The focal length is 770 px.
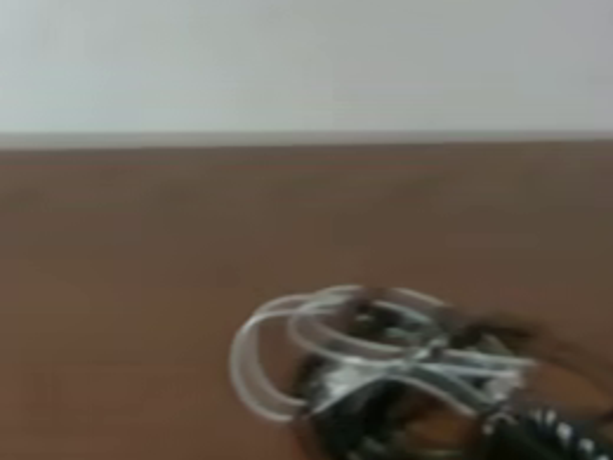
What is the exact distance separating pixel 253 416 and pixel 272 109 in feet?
1.16

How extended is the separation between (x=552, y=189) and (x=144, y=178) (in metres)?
0.35

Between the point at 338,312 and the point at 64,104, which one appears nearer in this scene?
the point at 338,312

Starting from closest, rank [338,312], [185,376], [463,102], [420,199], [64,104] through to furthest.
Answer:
[185,376], [338,312], [64,104], [420,199], [463,102]

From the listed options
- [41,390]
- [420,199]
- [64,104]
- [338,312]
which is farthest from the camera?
[420,199]

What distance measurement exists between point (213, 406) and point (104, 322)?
0.279 ft

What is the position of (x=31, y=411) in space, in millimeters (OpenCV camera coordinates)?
(-129, 86, 348)

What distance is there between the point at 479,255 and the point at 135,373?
0.28 metres

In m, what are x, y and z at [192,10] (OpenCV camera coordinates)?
(-0.091, -0.175, 0.600)

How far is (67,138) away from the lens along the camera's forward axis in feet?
1.99

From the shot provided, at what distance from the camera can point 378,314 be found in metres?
0.48

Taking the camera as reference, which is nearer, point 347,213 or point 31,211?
point 31,211

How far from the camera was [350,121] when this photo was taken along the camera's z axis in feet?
2.33

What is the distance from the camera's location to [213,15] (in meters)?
0.61

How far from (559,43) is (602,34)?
0.05 meters

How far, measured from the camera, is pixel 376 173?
67.5 centimetres

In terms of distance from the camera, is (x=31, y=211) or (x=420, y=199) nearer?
(x=31, y=211)

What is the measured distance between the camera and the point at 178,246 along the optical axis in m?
0.51

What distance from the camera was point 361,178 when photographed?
0.66 m

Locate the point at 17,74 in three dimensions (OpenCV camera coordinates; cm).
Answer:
(-22.5, -12.2, 56.6)

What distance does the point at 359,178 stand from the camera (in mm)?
659

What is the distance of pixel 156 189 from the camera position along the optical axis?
57.3 centimetres

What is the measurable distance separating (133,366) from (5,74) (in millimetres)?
295
